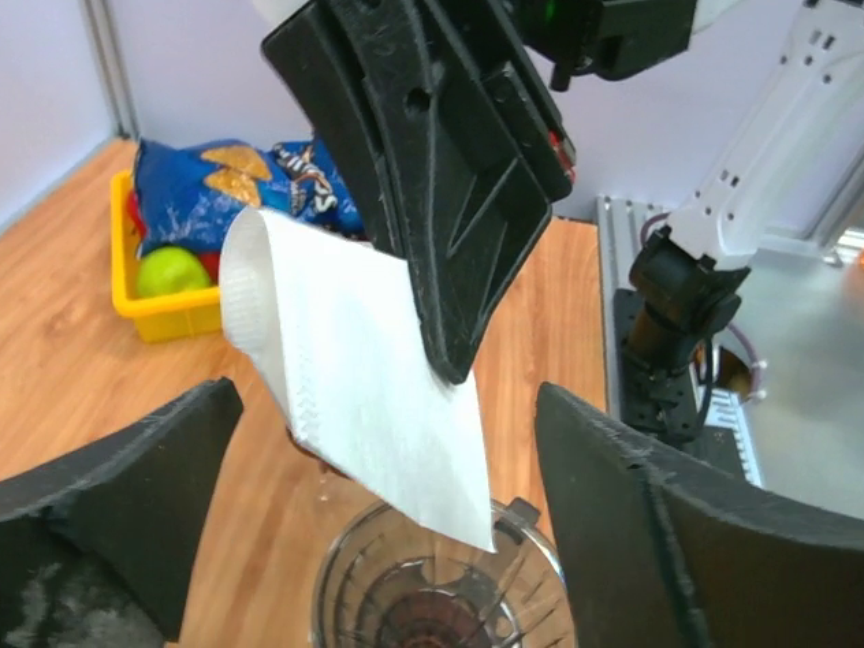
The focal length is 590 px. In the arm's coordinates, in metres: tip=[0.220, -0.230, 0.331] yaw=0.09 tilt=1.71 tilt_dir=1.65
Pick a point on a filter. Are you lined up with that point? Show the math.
Filter: pixel (354, 388)
Spot straight below the gripper: (378, 394)
Gap right in the image ≈ -0.005 m
Gap up in the image ≈ -0.008 m
Image right, in the arm's axes = (cos(yaw), sin(yaw)) = (cos(0.09), sin(0.09)) = (0.996, 0.090)
Image up, in the arm's axes = (-sin(yaw), cos(yaw)) = (-0.090, 0.996)
Move = gap right × image right + gap up × image up = -0.005 × (0.996, 0.090) + (-0.008) × (-0.090, 0.996) = (-0.004, -0.008) m
Target = tip + move = (0.220, -0.230) + (-0.004, -0.008) = (0.216, -0.238) m
Length of the move = √((-0.004)² + (-0.008)²) = 0.009 m
Lined up (within 0.02 m)? 0.009 < 0.02, so yes
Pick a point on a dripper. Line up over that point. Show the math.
Dripper: pixel (436, 594)
Spot straight below the gripper: (378, 394)
Gap right in the image ≈ 0.027 m
Gap up in the image ≈ 0.019 m (as if seen from straight overhead; perspective puts the point's pixel below the landing spot)
Image right, in the arm's axes = (cos(yaw), sin(yaw)) = (cos(0.09), sin(0.09)) = (0.996, 0.090)
Image up, in the arm's axes = (-sin(yaw), cos(yaw)) = (-0.090, 0.996)
Move = gap right × image right + gap up × image up = 0.027 × (0.996, 0.090) + 0.019 × (-0.090, 0.996) = (0.025, 0.021) m
Target = tip + move = (0.220, -0.230) + (0.025, 0.021) = (0.245, -0.209) m
Length of the move = √(0.025² + 0.021²) = 0.033 m
Lined up already (within 0.02 m)? 0.033 ≥ 0.02, so no
